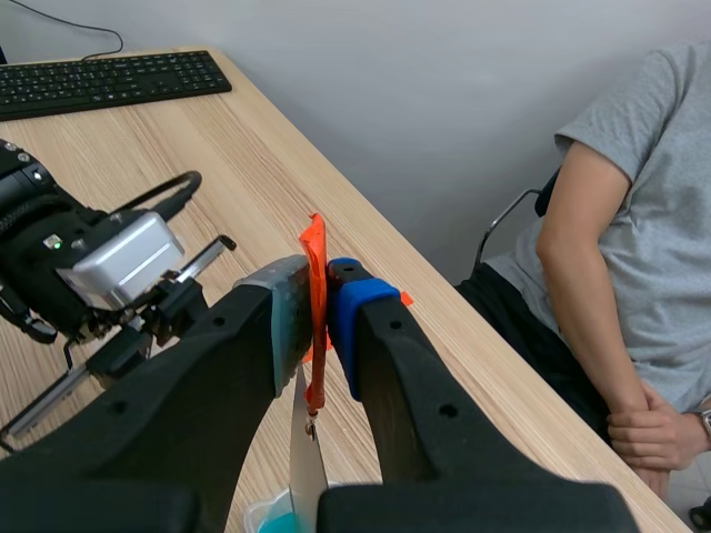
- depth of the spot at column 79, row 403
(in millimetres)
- approx. 383 mm
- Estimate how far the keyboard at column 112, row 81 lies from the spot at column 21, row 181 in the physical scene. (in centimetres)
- approx. 51.8 cm
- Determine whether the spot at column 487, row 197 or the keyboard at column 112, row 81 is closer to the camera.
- the keyboard at column 112, row 81
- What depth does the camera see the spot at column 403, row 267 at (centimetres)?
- approx. 57.5 cm
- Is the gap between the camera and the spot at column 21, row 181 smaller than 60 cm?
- yes
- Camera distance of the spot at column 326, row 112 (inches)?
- approx. 36.0 in
